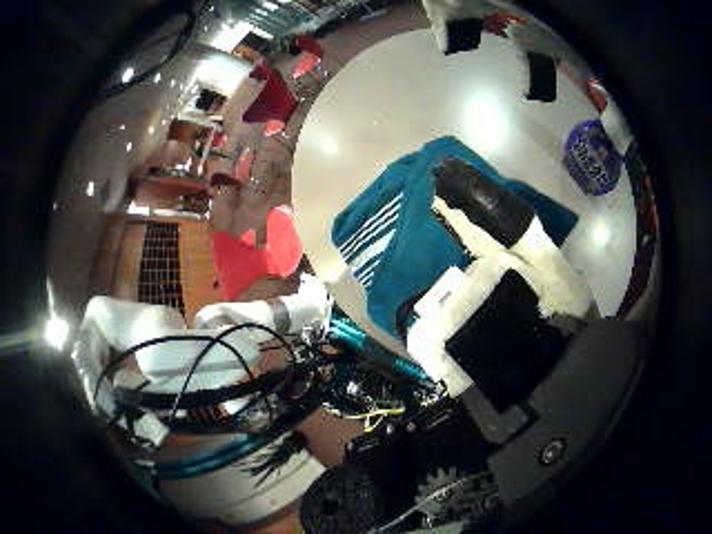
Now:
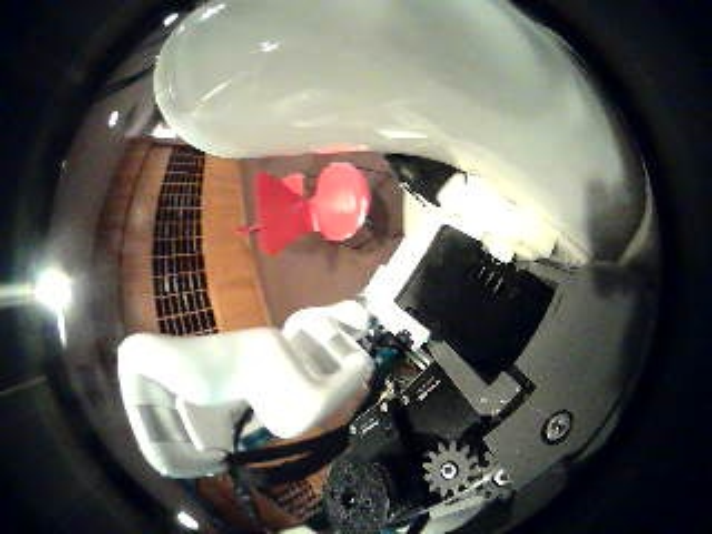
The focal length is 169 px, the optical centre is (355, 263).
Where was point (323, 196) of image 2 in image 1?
[274, 241]
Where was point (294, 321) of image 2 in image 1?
[200, 313]
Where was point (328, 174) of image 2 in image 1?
[273, 221]
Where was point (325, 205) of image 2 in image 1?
[277, 249]
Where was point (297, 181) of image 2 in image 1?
[251, 235]
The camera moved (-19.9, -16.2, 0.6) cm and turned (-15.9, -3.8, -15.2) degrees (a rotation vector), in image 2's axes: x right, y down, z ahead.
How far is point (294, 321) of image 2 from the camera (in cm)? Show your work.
In image 1: (200, 313)
Lens distortion: too large to triangulate
Depth ≈ 28.2 cm
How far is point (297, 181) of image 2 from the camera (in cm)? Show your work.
In image 1: (251, 235)
Lens distortion: too large to triangulate
Depth ≈ 127.1 cm
